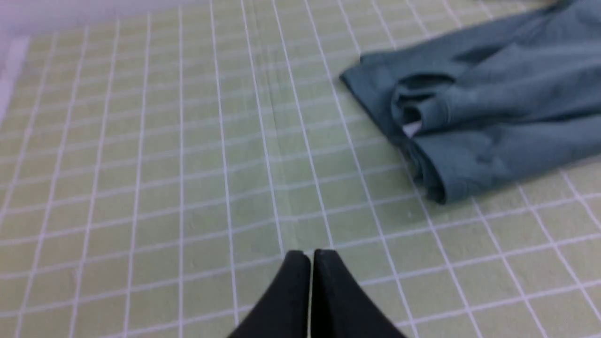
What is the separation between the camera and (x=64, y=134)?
516 mm

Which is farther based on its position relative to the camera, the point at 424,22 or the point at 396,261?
the point at 424,22

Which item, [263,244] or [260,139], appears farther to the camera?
[260,139]

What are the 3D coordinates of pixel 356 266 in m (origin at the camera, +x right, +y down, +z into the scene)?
(0.048, 0.082, 0.378)

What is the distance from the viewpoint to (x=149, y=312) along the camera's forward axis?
37.0 cm

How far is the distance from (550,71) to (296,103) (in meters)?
0.269

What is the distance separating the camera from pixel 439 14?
1.930ft

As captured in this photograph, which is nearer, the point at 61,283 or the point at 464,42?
the point at 61,283

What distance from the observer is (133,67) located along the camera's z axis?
1.915 ft

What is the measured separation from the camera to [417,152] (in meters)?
0.407

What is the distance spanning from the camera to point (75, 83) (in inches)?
22.64

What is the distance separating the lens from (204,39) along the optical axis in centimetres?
60.9

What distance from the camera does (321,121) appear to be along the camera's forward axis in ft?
1.609

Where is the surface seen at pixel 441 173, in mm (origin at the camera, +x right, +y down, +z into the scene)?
(126, 0, 385)

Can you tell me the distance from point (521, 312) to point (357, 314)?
1.047ft

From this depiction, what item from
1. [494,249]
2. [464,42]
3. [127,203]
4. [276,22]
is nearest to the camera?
[494,249]

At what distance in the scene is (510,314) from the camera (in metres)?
0.341

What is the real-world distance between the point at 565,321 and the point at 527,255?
0.195 ft

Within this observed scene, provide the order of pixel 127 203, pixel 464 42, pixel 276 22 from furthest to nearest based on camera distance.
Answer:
pixel 276 22 > pixel 464 42 > pixel 127 203

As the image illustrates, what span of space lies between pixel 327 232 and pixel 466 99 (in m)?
0.185

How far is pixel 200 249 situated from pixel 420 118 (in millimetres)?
252

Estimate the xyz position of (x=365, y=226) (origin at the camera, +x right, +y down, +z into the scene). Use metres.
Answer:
(0.060, 0.050, 0.402)

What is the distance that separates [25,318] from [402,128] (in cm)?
40.1
